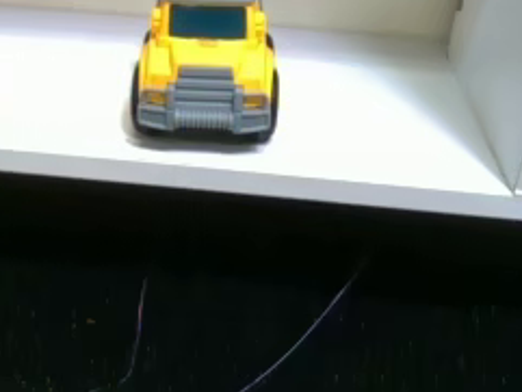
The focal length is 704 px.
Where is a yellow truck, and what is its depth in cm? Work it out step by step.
Location: (208, 48)
Edge pixels: (145, 35), (274, 47)
Apparent span = sqrt((274 - 145)**2 + (47 - 35)**2) = 130 px
True span ~ 5.5 cm
Distance = focal length * true span / apparent span = 704 * 5.5 / 130 = 29.8 cm
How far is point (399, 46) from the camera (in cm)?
43.0
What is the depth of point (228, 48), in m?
0.290
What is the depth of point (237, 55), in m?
0.289
